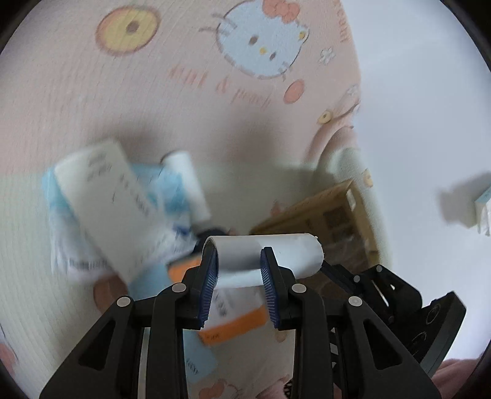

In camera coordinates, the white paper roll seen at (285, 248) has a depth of 0.142 m.
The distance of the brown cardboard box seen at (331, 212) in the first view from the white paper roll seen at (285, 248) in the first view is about 0.154 m.
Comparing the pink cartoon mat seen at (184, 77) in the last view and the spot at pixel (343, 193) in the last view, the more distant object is the spot at pixel (343, 193) in the last view.
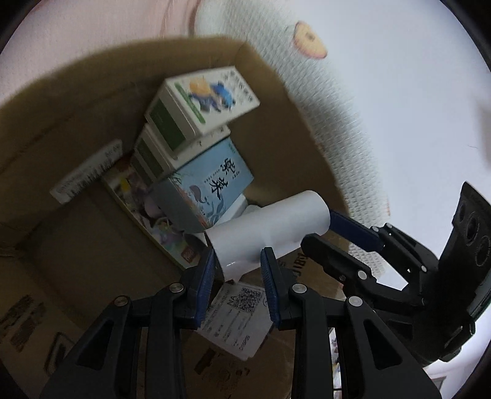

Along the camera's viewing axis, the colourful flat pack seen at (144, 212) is 0.207 m out.
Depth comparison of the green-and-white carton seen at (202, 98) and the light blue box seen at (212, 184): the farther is the light blue box.
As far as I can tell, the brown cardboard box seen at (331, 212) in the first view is 0.257 m from the camera.
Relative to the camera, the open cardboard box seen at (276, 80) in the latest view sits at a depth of 0.149 m.
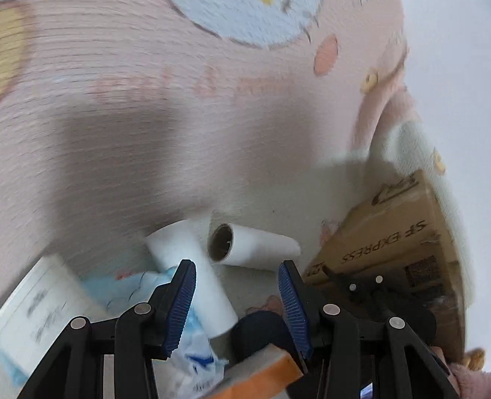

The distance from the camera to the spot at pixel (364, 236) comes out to 0.267 m.
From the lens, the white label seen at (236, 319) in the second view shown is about 0.170 m away.
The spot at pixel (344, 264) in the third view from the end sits 0.251 m from the camera.
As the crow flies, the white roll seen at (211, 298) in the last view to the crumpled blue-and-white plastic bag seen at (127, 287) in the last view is 0.068 m.
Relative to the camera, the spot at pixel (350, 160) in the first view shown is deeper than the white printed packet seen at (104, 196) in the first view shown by 0.360 m.
